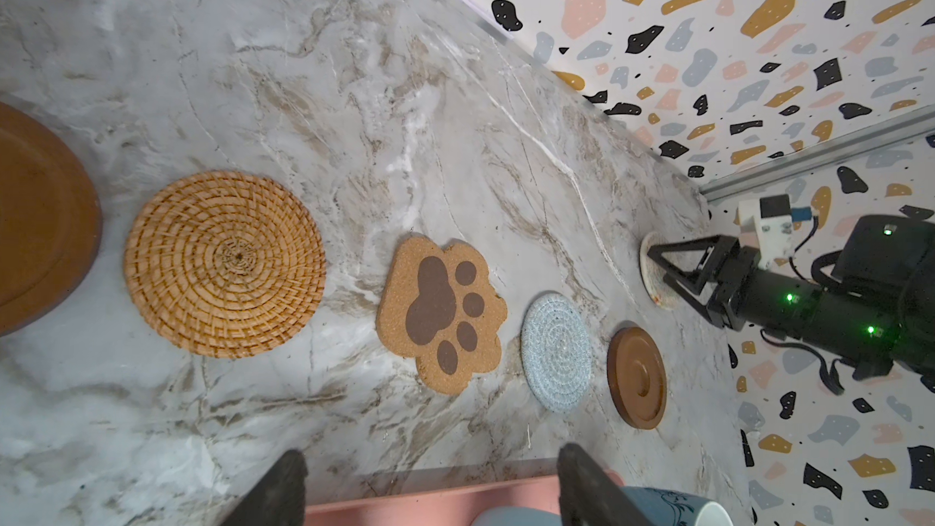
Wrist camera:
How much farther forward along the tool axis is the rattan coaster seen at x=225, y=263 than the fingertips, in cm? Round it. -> About 13cm.
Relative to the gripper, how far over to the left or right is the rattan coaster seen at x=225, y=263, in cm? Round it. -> 12cm left.
